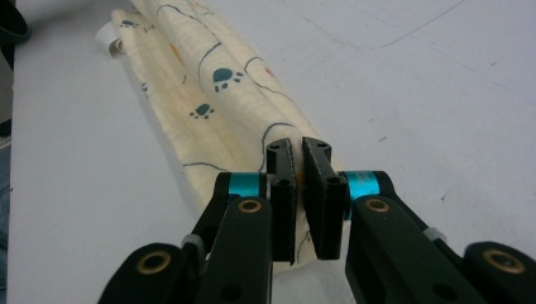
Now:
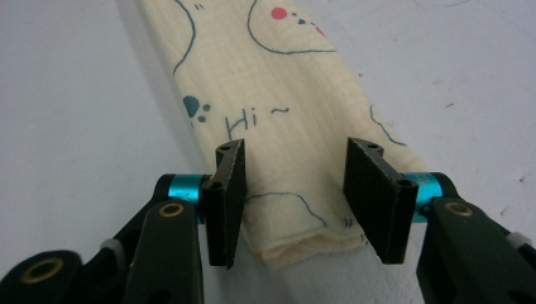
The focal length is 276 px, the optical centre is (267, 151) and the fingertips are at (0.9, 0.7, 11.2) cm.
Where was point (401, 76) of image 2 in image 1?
[342, 119]
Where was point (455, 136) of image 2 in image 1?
[386, 166]
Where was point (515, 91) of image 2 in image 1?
[440, 117]
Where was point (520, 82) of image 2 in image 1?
[445, 108]
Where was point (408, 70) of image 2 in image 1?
[348, 112]
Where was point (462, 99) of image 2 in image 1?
[393, 132]
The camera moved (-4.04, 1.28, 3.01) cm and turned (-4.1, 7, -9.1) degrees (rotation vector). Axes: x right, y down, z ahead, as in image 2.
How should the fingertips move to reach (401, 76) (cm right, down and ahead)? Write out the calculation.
In image 1: (342, 119)
Lens distortion: small
Corrected for the turn = (342, 119) rotated by (4.1, -7, 9.1) degrees = (313, 109)
Parallax in x = 313 - 401 = -88 px
Pixels from centre = 313 - 267 = 46 px
Depth = (focal length * move right - pixels from centre * move ahead) / parallax = (276 * (-4.04) - 46 * 3.01) / (-88) = (-1115.04 - 138.46) / (-88) = -1253.5 / (-88) = 14.2 cm
Right of the camera = (x - centre x) * depth / focal length = (401 - 267) * 14.2 / 276 = 6.9 cm
Down from the camera = (y - centre y) * depth / focal length = (76 - 151) * 14.2 / 276 = -3.9 cm
Offset = (right, down, depth) - fingertips = (6.9, -3.9, 14.2) - (0.9, 0.7, 11.2) = (6.0, -4.6, 3.0) cm
Would closing now pinch that exact spot? no
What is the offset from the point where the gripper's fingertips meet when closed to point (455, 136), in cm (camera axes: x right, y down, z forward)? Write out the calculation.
In image 1: (386, 166)
Lens distortion: small
Corrected for the turn = (386, 166) rotated by (4.1, -7, 9.1) degrees = (346, 161)
Parallax in x = 346 - 455 = -109 px
Pixels from centre = 346 - 267 = 79 px
Depth = (focal length * move right - pixels from centre * move ahead) / parallax = (276 * (-4.04) - 79 * 3.01) / (-109) = (-1115.04 - 237.79) / (-109) = -1352.83 / (-109) = 12.4 cm
Right of the camera = (x - centre x) * depth / focal length = (455 - 267) * 12.4 / 276 = 8.4 cm
Down from the camera = (y - centre y) * depth / focal length = (136 - 151) * 12.4 / 276 = -0.7 cm
Offset = (right, down, depth) - fingertips = (8.4, -0.7, 12.4) - (0.9, 0.7, 11.2) = (7.5, -1.4, 1.2) cm
Would closing now pinch that exact spot? no
